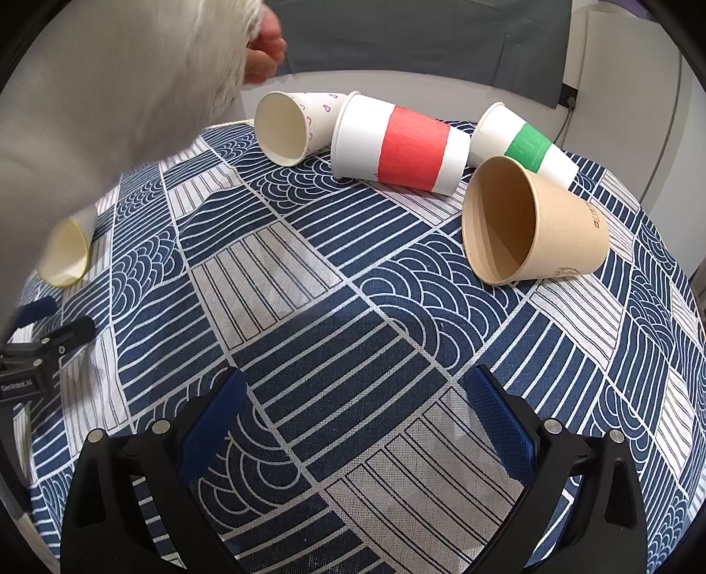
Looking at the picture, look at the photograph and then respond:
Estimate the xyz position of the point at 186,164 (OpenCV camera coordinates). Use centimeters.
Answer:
(-20.6, -16.3, 26.7)

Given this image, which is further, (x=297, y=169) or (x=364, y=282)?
(x=297, y=169)

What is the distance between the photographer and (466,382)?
0.367ft

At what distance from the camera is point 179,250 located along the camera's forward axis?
17.0 cm

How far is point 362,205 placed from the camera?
188 millimetres

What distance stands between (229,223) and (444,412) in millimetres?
185

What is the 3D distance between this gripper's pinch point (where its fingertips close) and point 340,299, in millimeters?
36

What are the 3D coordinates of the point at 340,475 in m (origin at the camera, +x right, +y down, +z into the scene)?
(-0.004, 0.072, 0.091)

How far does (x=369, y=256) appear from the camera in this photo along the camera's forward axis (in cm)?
15.8

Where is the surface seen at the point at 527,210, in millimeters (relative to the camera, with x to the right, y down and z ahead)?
(105, -50, 133)

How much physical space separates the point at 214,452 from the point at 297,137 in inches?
10.13

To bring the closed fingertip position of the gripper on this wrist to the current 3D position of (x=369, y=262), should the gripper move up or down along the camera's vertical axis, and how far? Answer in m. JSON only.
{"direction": "up", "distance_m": 0.055}

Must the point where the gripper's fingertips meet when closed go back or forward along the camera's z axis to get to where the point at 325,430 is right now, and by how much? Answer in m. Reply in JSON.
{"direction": "back", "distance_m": 0.026}

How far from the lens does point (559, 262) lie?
4.32 inches

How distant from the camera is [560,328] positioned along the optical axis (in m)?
0.124

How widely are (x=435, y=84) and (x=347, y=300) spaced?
88.2 cm

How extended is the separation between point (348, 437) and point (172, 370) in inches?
3.80

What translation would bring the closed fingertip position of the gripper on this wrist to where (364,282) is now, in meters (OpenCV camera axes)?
(0.006, -0.043, 0.018)

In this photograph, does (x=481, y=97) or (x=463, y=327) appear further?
(x=481, y=97)

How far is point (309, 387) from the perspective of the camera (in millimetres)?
114

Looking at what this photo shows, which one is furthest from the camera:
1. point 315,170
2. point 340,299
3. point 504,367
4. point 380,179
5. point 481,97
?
point 481,97

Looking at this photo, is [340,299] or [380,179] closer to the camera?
[340,299]

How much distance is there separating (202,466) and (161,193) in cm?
28.6

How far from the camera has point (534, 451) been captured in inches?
2.09

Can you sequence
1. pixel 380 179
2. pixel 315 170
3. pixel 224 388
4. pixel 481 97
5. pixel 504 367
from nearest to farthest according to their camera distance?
1. pixel 224 388
2. pixel 504 367
3. pixel 380 179
4. pixel 315 170
5. pixel 481 97

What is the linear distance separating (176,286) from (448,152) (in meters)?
0.198

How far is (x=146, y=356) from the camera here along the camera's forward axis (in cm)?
12.1
